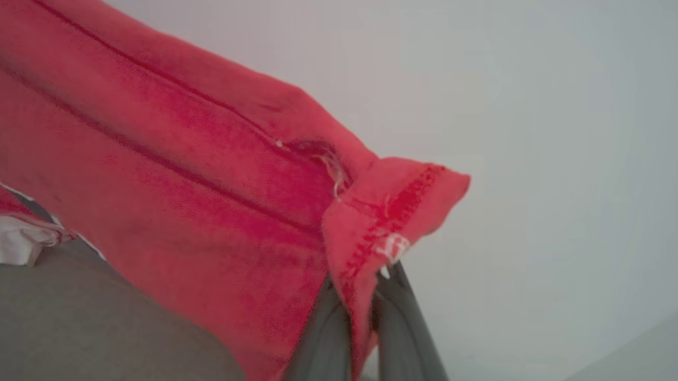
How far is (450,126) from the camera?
0.752 ft

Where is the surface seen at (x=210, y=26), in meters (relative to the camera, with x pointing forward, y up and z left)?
(0.234, 0.119, 0.093)

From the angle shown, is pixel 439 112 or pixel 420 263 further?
pixel 420 263

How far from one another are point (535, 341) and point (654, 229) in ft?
0.548

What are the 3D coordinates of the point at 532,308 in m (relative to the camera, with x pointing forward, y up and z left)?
(0.310, -0.117, -0.191)

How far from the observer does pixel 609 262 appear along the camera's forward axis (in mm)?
264

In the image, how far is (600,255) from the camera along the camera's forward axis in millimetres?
262

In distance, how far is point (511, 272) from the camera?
11.49 inches

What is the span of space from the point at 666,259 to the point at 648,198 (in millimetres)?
72

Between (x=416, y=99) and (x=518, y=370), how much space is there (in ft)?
1.134

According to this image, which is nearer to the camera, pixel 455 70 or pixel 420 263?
pixel 455 70

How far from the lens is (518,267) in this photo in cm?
28.7

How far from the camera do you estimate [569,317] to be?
12.09 inches

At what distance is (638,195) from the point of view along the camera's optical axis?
227 millimetres

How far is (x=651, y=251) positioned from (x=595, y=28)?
0.191 meters

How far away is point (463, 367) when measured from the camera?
0.381 m

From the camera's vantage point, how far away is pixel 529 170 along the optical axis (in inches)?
9.22

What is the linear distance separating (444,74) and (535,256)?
0.599 ft

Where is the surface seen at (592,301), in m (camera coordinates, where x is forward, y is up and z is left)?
(0.290, -0.105, -0.239)

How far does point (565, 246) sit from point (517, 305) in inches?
3.28

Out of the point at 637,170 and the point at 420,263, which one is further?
the point at 420,263
